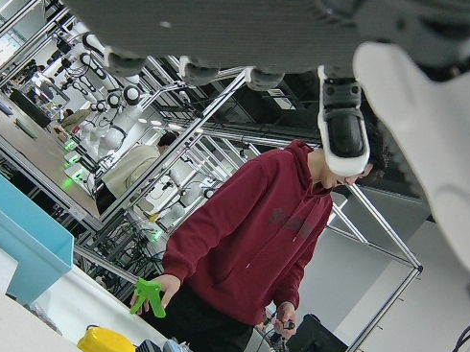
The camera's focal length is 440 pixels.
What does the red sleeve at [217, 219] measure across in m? Somewhere near 0.13 m.
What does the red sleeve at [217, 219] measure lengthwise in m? I'd guess 0.47 m.
